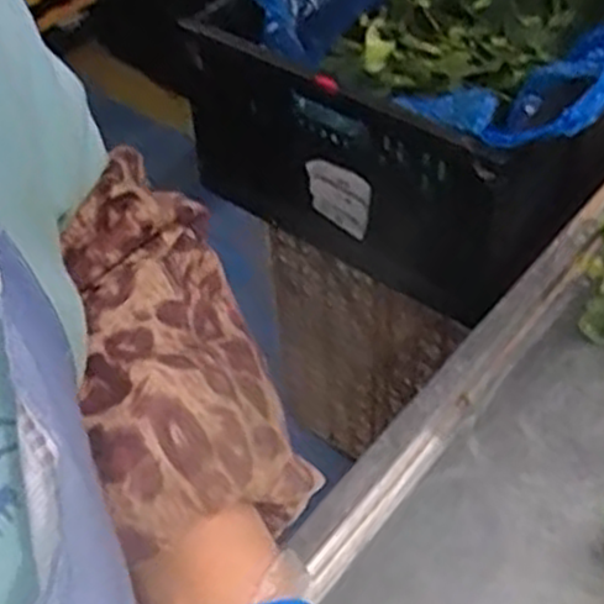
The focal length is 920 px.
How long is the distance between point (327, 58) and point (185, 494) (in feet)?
2.496

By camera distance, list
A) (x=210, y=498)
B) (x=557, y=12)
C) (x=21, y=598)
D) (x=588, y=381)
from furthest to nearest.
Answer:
1. (x=557, y=12)
2. (x=588, y=381)
3. (x=210, y=498)
4. (x=21, y=598)

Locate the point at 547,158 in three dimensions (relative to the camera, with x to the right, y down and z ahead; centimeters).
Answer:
(22.7, -13.2, 84.0)

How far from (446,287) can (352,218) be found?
0.128m

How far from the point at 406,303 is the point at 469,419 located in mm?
667

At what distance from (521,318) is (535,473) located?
115 millimetres

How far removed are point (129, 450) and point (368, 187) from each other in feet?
2.015

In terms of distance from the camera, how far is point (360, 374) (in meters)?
1.325

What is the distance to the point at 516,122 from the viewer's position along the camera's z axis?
2.804ft

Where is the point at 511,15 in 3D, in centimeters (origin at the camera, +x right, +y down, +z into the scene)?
(26.3, -35.8, 113.7)

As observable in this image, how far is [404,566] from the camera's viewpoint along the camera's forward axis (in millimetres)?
504

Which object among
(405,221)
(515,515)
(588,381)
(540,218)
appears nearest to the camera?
(515,515)

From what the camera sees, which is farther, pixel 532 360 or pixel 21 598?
pixel 532 360

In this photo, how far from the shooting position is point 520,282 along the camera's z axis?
613 mm

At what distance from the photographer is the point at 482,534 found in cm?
51.0

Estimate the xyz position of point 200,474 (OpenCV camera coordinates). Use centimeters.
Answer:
(-3.7, 6.3, 33.7)

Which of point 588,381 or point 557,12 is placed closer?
point 588,381

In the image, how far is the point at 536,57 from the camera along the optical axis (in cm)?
107.6

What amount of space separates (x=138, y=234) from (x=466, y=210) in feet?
1.624

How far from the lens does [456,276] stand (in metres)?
0.886

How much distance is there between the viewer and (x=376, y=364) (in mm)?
1307

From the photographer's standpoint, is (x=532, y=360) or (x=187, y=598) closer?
(x=187, y=598)

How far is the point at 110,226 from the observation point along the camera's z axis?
37.8cm
